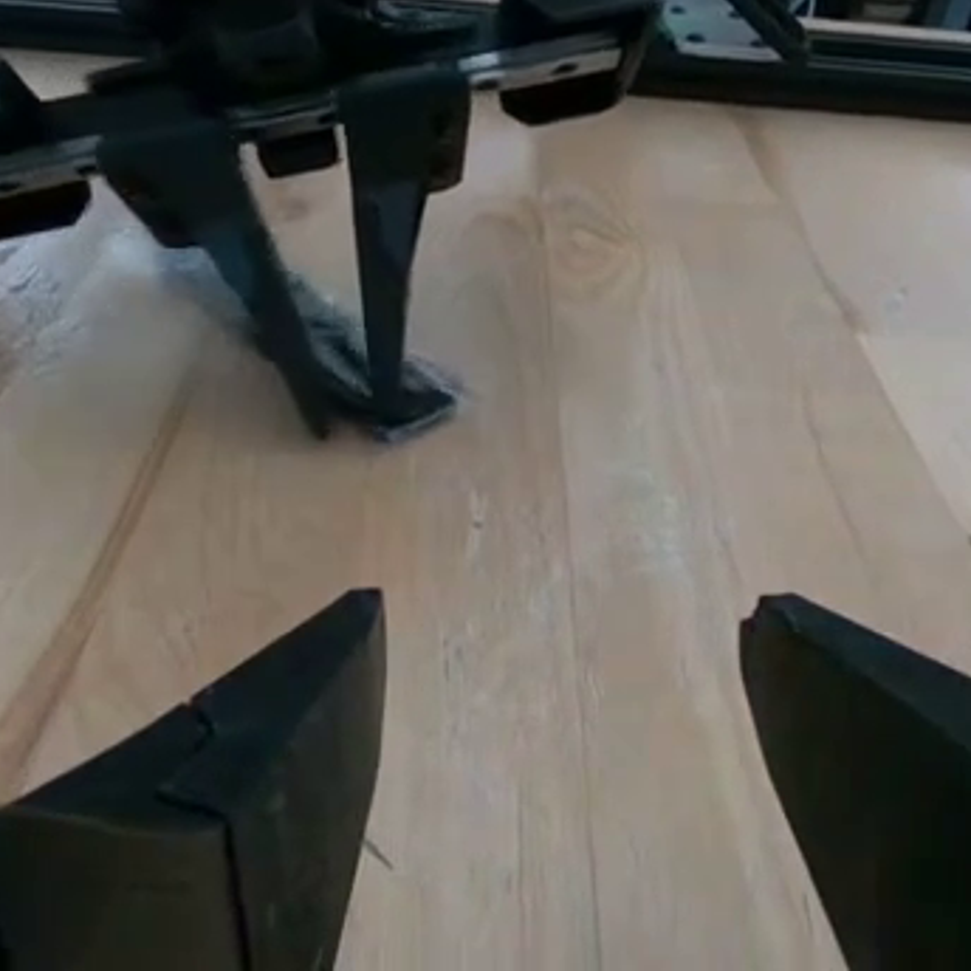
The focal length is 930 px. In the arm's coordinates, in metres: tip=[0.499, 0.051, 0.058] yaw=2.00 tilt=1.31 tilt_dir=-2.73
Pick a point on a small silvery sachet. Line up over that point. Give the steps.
Small silvery sachet: pixel (410, 402)
Spot straight below the gripper: (528, 890)
Gap right in the image ≈ -0.026 m
Gap up in the image ≈ 0.125 m
Image right, in the arm's axes = (cos(yaw), sin(yaw)) = (cos(2.00), sin(2.00)) = (-0.416, 0.909)
Image up, in the arm's axes = (-sin(yaw), cos(yaw)) = (-0.909, -0.416)
Move = gap right * image right + gap up * image up = -0.026 * (-0.416, 0.909) + 0.125 * (-0.909, -0.416) = (-0.103, -0.076) m
Goal = tip + move = (0.499, 0.051) + (-0.103, -0.076) = (0.396, -0.025) m
Length of the move = sqrt((-0.103)^2 + (-0.076)^2) = 0.128 m
Lined up to begin with (within 0.02 m)? 0.128 >= 0.02, so no
